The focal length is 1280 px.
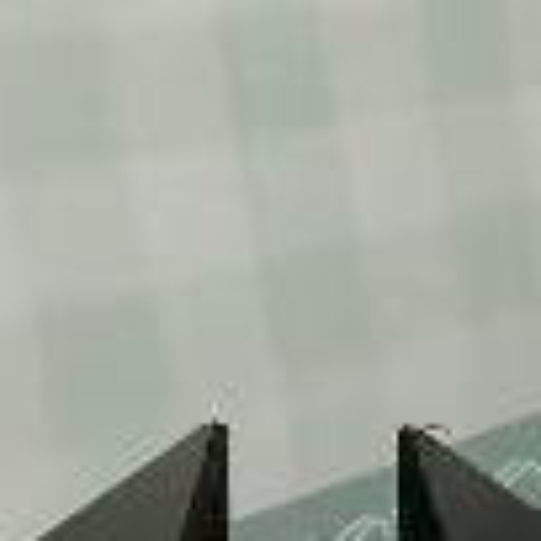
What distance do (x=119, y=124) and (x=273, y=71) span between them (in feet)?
0.18

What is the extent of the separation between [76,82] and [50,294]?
0.06 m

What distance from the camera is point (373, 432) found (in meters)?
0.43

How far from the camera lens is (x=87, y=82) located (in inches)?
14.76

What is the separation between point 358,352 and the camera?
0.42 meters

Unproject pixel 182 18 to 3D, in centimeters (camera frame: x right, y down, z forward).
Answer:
(-2.7, -7.7, 39.0)

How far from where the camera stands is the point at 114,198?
37.9cm

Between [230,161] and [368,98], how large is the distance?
2.24 inches

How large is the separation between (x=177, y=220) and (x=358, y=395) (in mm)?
87

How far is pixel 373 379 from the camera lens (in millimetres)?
426

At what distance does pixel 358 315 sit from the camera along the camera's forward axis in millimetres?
422

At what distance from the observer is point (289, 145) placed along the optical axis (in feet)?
1.34

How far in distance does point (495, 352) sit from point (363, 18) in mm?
127

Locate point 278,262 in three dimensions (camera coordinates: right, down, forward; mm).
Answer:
(3, -3, 407)

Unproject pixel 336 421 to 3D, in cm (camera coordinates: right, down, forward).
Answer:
(2.2, 5.0, 41.8)

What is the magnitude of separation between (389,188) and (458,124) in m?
0.04

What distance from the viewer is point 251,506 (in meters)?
0.40

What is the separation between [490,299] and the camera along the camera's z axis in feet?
1.48
